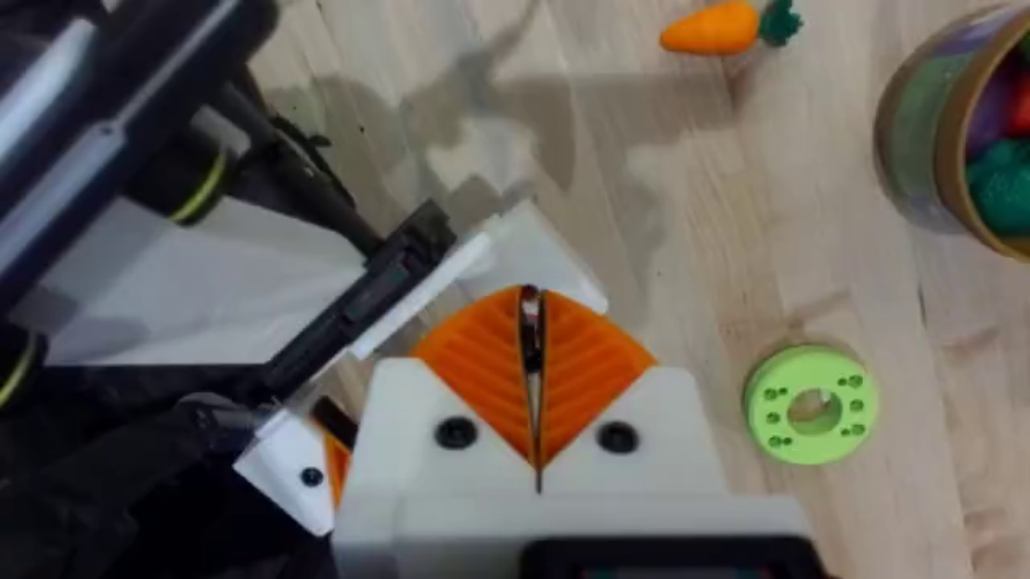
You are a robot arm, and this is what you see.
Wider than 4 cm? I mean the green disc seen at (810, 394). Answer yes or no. yes
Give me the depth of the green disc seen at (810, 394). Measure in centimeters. Estimated at 43 cm.
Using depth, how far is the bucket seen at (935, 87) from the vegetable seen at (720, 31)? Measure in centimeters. They're about 12 cm apart.
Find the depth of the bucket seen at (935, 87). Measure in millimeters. 313 mm.
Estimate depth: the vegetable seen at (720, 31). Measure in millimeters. About 340 mm from the camera.
